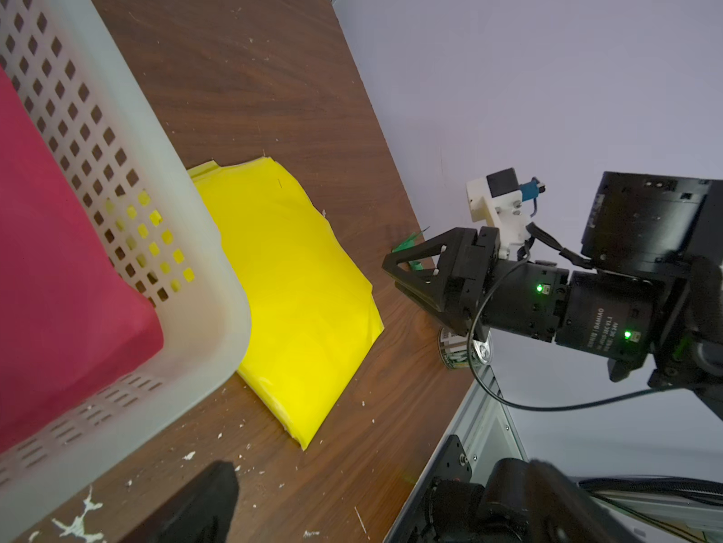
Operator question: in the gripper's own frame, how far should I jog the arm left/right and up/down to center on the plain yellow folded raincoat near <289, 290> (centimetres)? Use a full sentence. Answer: The alignment correction needed for the plain yellow folded raincoat near <289, 290> in gripper coordinates is 8.6 centimetres left and 5.2 centimetres down.
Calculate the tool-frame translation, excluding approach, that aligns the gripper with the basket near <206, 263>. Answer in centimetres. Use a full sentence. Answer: Aligning the claw with the basket near <206, 263> in the gripper's own frame takes 8.8 centimetres left and 2.8 centimetres up.
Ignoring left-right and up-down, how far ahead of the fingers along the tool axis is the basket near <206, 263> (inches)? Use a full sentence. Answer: The forward distance from the fingertips along the gripper's pointing direction to the basket near <206, 263> is 3.2 inches.
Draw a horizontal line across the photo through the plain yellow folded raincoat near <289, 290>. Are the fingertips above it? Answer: No.
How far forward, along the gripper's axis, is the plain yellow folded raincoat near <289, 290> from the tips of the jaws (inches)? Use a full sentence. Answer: The along-axis distance from the fingertips to the plain yellow folded raincoat near <289, 290> works out to 8.2 inches.
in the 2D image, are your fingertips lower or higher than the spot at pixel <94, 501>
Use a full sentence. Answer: The fingertips are higher in the 2D image.
